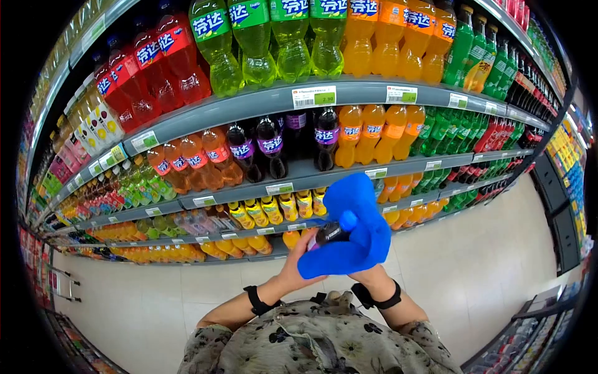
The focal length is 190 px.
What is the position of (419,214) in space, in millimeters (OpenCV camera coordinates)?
(716, 146, 1062)

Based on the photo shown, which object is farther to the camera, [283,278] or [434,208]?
[434,208]

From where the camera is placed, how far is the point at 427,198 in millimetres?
945

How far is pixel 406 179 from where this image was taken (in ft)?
2.42

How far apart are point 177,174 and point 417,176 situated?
36.16 inches

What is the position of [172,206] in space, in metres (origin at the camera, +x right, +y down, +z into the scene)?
(-0.476, 0.053, 0.551)

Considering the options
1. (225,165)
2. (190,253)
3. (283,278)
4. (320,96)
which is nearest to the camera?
(320,96)

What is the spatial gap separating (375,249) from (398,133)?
0.36 m

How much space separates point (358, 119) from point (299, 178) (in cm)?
24.4

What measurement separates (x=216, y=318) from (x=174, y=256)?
99.1 cm

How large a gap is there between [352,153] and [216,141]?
1.201 feet

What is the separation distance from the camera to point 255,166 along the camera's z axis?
0.51 meters

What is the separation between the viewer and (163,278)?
1.14m

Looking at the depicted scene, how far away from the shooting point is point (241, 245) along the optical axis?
101.2cm

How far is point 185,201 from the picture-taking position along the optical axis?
551 millimetres

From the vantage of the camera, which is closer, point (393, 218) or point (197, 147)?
point (197, 147)

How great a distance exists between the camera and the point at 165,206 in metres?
0.55

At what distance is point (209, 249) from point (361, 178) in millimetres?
1030

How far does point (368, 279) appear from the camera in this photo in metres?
0.28

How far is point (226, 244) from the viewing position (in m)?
0.98

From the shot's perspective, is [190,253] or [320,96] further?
[190,253]

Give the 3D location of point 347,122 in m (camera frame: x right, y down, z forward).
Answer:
(0.095, -0.163, 0.425)

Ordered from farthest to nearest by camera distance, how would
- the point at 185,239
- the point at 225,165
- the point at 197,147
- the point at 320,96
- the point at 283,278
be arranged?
the point at 185,239 > the point at 225,165 > the point at 197,147 > the point at 283,278 > the point at 320,96
